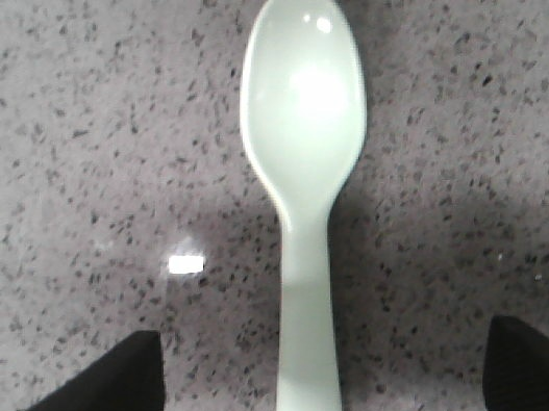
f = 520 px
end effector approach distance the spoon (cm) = 3.3
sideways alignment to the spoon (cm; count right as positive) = -0.4
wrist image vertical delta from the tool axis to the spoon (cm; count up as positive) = 5.8
